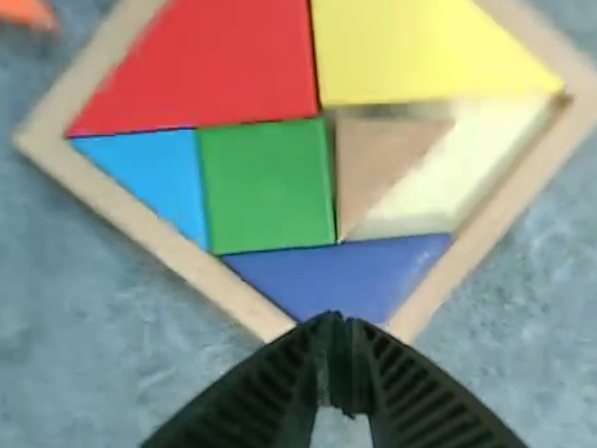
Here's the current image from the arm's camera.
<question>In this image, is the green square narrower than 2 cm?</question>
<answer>No.</answer>
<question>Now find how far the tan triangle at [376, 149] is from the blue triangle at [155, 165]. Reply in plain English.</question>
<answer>Straight line: 6.0 cm.</answer>
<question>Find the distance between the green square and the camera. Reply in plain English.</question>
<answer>16.1 cm from the camera.</answer>
